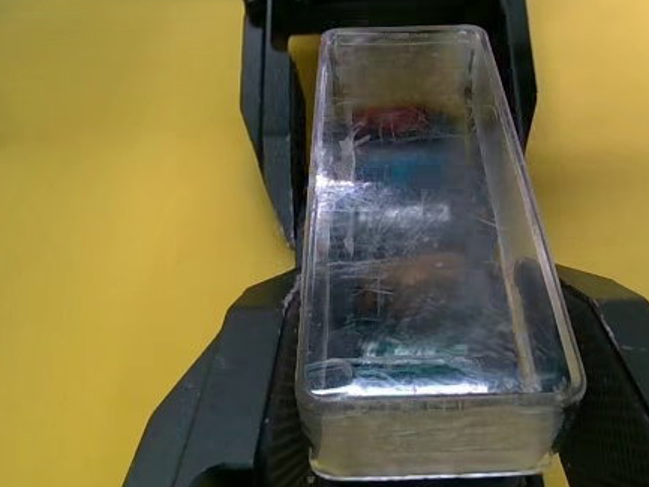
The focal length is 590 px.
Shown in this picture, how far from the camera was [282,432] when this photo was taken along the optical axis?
6.7 centimetres

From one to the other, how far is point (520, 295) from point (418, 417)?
0.073ft

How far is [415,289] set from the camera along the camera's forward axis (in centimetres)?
8.3

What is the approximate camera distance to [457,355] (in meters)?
0.075

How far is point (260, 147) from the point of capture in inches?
5.90

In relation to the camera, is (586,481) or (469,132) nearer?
(586,481)

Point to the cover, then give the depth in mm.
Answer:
[418,312], 81 mm

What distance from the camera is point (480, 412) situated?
0.070 meters

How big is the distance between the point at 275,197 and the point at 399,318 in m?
0.074

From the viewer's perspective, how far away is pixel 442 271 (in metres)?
0.086

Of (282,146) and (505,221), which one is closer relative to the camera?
(505,221)

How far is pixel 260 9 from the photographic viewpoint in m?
0.155

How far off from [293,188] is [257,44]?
4.1 cm

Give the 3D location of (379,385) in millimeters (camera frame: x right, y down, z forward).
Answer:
(7, 18, 72)

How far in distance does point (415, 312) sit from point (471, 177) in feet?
0.102

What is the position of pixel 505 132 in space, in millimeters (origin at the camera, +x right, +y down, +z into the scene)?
(33, -20, 107)

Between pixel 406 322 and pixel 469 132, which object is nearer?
pixel 406 322

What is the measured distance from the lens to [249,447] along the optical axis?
0.060 m
